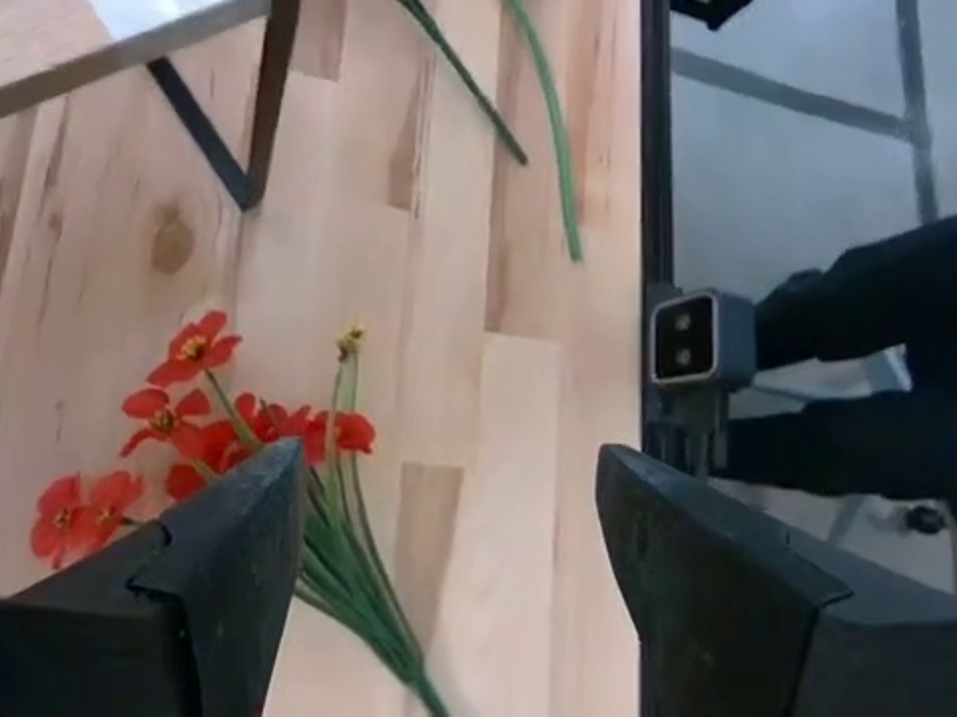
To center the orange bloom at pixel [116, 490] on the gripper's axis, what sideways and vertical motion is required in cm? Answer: left 12 centimeters / down 7 centimeters
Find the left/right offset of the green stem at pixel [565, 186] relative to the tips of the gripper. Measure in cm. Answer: right 8 centimeters
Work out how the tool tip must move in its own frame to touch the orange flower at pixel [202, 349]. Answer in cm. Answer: left 8 centimeters / down 2 centimeters / forward 13 centimeters
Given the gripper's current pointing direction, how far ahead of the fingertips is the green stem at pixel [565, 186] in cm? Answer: 28 centimeters
